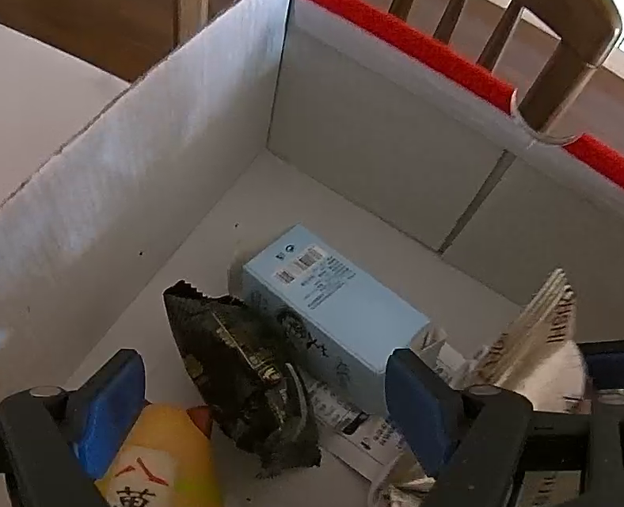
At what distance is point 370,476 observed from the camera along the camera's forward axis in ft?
0.697

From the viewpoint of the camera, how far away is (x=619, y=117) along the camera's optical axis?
1.508 m

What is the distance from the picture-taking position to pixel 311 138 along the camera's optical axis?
0.837 feet

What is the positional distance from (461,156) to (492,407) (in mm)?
139

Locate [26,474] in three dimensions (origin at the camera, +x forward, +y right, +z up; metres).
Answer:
(0.069, -0.038, -0.030)

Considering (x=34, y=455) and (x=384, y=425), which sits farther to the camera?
(x=384, y=425)

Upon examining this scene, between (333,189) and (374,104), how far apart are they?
62mm

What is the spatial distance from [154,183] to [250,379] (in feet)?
0.240

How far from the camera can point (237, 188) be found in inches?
10.54

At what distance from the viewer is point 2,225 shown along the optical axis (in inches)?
5.16

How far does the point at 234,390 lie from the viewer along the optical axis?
18.7 centimetres

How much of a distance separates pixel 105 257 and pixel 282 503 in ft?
0.357

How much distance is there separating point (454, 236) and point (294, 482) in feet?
0.401

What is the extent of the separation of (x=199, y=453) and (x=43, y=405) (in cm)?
9.3

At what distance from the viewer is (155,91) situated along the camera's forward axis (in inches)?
6.44

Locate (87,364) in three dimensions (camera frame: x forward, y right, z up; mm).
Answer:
(217, -87, -44)

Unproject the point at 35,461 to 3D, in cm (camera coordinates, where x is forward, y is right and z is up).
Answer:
(7.3, -3.8, -3.0)

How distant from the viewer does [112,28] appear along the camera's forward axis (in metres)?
1.311

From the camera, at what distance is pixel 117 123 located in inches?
6.06

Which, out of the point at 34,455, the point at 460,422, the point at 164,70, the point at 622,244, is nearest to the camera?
the point at 34,455

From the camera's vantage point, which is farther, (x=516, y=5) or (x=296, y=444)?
(x=516, y=5)

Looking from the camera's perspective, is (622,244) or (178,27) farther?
(178,27)

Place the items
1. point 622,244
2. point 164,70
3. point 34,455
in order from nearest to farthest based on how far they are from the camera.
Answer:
point 34,455 < point 164,70 < point 622,244
